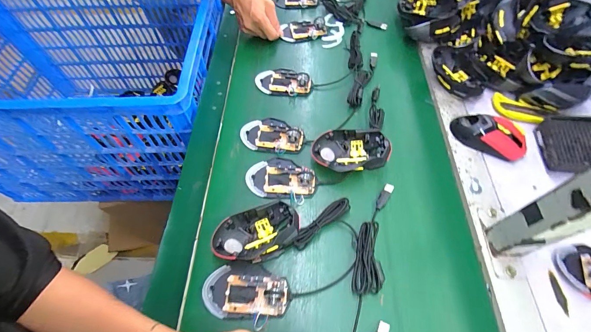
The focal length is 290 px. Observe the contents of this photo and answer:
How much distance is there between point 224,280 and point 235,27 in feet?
1.870

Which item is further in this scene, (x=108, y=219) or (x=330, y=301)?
(x=108, y=219)

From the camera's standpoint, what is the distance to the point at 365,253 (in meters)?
0.394

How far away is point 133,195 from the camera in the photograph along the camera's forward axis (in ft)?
2.641

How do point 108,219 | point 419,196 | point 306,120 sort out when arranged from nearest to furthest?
point 306,120 < point 419,196 < point 108,219

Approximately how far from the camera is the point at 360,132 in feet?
1.518

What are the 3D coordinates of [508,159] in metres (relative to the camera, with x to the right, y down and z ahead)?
(0.353, -0.010, 0.476)

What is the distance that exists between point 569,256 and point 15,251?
67.7cm

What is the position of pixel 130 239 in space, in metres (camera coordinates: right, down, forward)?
(-0.670, 0.301, 1.156)

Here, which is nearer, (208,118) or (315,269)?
(315,269)

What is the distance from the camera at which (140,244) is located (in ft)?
3.797

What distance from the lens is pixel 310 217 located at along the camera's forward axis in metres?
0.437

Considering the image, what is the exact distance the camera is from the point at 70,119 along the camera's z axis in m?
0.522

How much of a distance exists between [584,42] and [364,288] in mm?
570

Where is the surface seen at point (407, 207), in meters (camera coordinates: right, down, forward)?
(0.250, 0.093, 0.638)

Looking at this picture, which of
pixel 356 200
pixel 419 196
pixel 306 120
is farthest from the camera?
pixel 419 196

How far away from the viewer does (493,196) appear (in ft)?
1.466

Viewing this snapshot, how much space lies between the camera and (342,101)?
0.546 meters

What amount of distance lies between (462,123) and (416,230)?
24.1 centimetres

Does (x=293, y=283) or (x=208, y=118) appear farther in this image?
(x=208, y=118)

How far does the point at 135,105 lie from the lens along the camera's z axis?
0.488 metres

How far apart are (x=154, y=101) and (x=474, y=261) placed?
0.630 m

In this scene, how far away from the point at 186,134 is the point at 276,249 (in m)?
0.317
